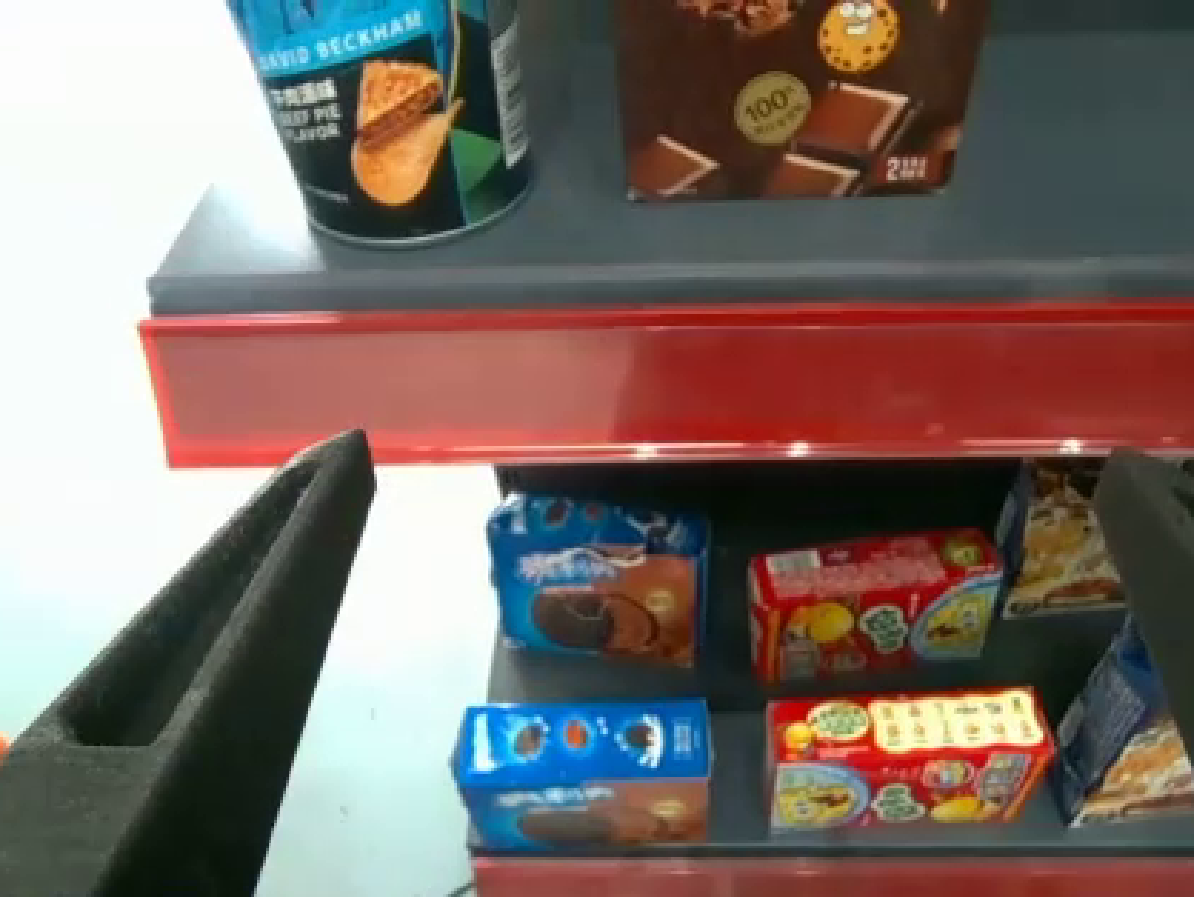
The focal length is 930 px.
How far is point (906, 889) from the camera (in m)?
0.56
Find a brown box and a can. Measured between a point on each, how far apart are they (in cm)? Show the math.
Brown box: pixel (789, 104), depth ≈ 23.8 cm
Can: pixel (389, 115), depth ≈ 23.3 cm
Offset across the image ≈ 10.1 cm
Depth offset = 23.8 - 23.3 = 0.5 cm
Straight-line distance = √(offset across the image² + depth offset²) = √(10.1² + 0.5²) = 10.1 cm
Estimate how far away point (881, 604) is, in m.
0.58
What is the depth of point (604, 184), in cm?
27.2
